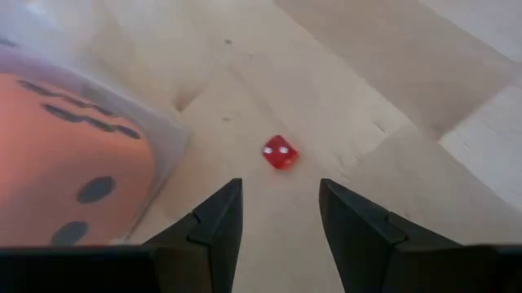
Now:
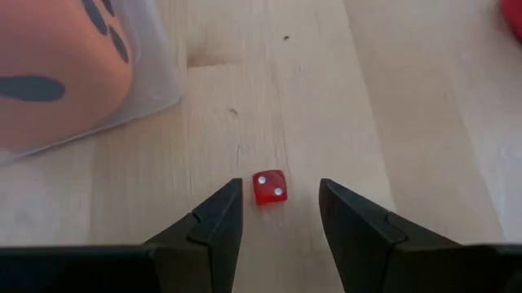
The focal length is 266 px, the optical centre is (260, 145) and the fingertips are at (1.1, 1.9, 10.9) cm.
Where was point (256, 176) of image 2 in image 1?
[263, 150]
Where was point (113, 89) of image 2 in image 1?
[142, 159]
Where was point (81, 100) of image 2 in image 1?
[129, 178]
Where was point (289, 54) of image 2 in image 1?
[238, 51]
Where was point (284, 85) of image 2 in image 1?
[248, 75]
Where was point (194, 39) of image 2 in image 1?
[172, 94]
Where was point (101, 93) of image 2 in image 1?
[136, 166]
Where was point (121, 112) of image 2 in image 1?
[160, 171]
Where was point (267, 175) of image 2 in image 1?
[271, 145]
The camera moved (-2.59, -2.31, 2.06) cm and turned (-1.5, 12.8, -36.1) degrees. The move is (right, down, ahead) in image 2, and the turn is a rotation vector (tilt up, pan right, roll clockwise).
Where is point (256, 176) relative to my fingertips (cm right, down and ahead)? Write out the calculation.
Match in image 1: (263, 150)
Lens distortion: small
Corrected for the turn = (263, 150) rotated by (1.5, -12.8, 36.1) degrees = (205, 126)
Parallax in x = 205 − 256 = -51 px
Pixels from centre = 205 − 260 = -55 px
Depth = (focal length × move right − pixels from centre × move ahead) / parallax = (266 × (-2.59) − (-55) × 2.06) / (-51) = (-688.94 − (-113.3)) / (-51) = -575.64 / (-51) = 11.3 cm
Right of the camera = (x − centre x) × depth / focal length = (256 − 260) × 11.3 / 266 = -0.2 cm
Down from the camera = (y − centre y) × depth / focal length = (176 − 145) × 11.3 / 266 = 1.3 cm
From the fingertips = (right, down, depth) − fingertips = (-0.2, 1.3, 11.3) − (1.1, 1.9, 10.9) = (-1.3, -0.6, 0.4) cm
Would the fingertips close on that exact spot? maybe
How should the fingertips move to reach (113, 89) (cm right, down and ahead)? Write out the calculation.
Match in image 1: (142, 159)
Lens distortion: small
Corrected for the turn = (142, 159) rotated by (1.5, -12.8, 36.1) degrees = (85, 52)
Parallax in y = 52 − 89 = -37 px
Pixels from centre = 52 − 145 = -93 px
Depth = (focal length × move down − pixels from centre × move ahead) / parallax = (266 × (-2.31) − (-93) × 2.06) / (-37) = (-614.46 − (-191.58)) / (-37) = -422.88 / (-37) = 11.4 cm
Right of the camera = (x − centre x) × depth / focal length = (113 − 260) × 11.4 / 266 = -6.3 cm
Down from the camera = (y − centre y) × depth / focal length = (89 − 145) × 11.4 / 266 = -2.4 cm
From the fingertips = (right, down, depth) − fingertips = (-6.3, -2.4, 11.4) − (1.1, 1.9, 10.9) = (-7.4, -4.3, 0.5) cm
Would the fingertips close on that exact spot? no
